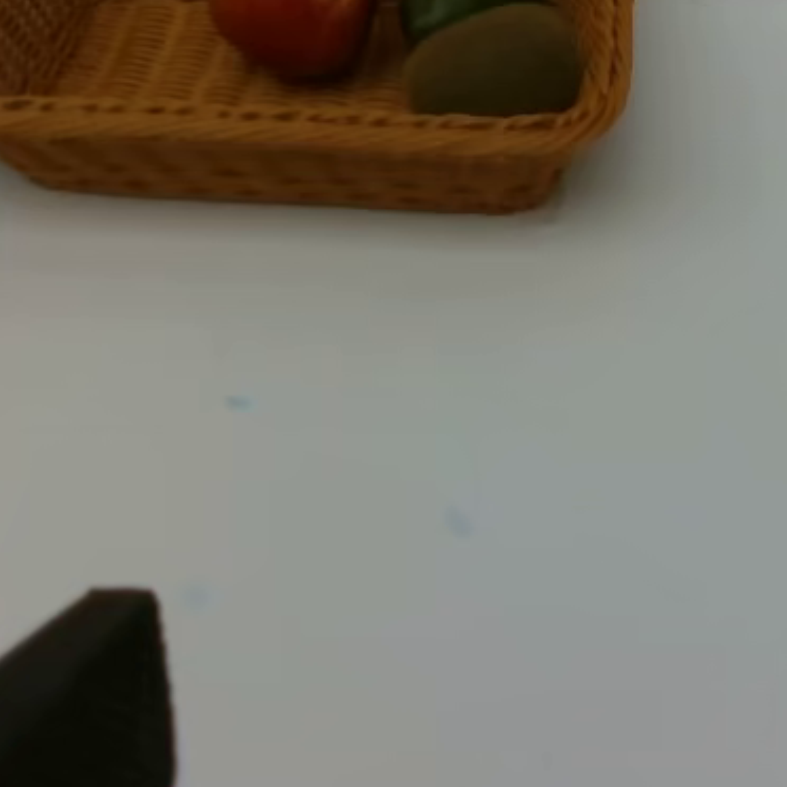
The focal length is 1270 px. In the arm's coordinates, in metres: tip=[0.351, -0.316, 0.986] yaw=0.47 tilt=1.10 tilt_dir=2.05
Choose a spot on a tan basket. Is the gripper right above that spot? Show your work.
Tan basket: at (276, 161)
Spot straight below the gripper: below the picture
Offset right in the picture ≈ -0.129 m
Offset up in the picture ≈ 0.344 m
Picture right, in the arm's axes = (cos(yaw), sin(yaw)) = (cos(0.47), sin(0.47)) = (0.892, 0.453)
Picture up, in the arm's axes = (-sin(yaw), cos(yaw)) = (-0.453, 0.892)
Move = offset right × picture right + offset up × picture up = -0.129 × (0.892, 0.453) + 0.344 × (-0.453, 0.892) = (-0.271, 0.248) m
New position = tip + move = (0.351, -0.316) + (-0.271, 0.248) = (0.080, -0.068) m
Distance to move = √((-0.271)² + 0.248²) = 0.367 m
Lined up (within 0.02 m)? 0.367 ≥ 0.02, so no
